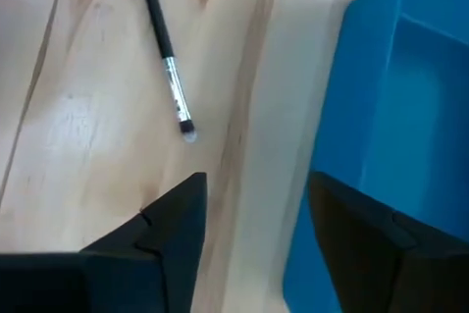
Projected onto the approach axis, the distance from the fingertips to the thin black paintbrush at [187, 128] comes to 3.8 inches.
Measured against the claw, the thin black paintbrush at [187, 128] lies left.
